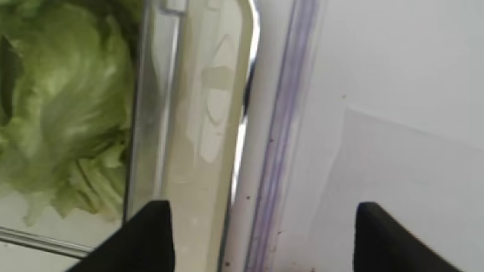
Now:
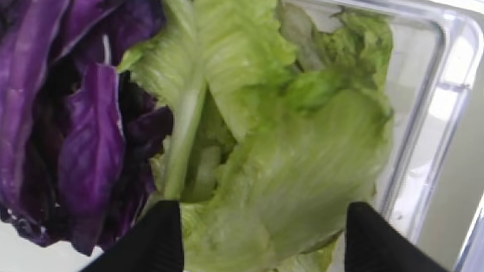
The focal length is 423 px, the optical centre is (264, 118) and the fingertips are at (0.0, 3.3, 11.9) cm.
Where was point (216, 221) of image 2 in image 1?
[23, 139]
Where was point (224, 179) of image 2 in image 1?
[16, 101]
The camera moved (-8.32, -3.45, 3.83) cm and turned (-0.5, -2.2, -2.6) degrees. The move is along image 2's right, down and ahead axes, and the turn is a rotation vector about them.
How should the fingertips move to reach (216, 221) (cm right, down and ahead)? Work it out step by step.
In image 1: (23, 139)
Lens distortion: small
Without the rotation = (23, 139) rotated by (0.5, 2.2, 2.6) degrees = (44, 125)
Parallax in x = 44 - 216 = -172 px
Pixels from centre = 44 - 264 = -220 px
Depth = (focal length * move right - pixels from centre * move ahead) / parallax = (423 * (-8.32) - (-220) * 3.83) / (-172) = (-3519.36 - (-842.6)) / (-172) = -2676.76 / (-172) = 15.6 cm
Right of the camera = (x - centre x) * depth / focal length = (216 - 264) * 15.6 / 423 = -1.8 cm
Down from the camera = (y - centre y) * depth / focal length = (221 - 118) * 15.6 / 423 = 3.8 cm
From the fingertips = (right, down, depth) - fingertips = (-1.8, 3.8, 15.6) - (0.0, 3.3, 11.9) = (-1.8, 0.5, 3.7) cm
Between the fingers? no
